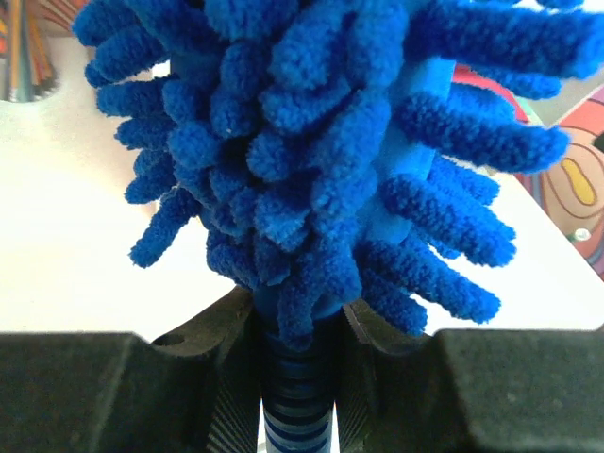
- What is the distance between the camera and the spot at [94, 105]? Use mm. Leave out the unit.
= 474
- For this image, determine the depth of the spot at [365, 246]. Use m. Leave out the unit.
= 0.081
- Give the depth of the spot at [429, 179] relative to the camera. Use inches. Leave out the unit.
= 3.4
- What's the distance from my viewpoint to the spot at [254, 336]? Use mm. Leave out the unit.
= 100
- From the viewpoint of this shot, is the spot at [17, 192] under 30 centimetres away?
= No.
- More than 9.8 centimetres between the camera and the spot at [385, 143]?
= No.
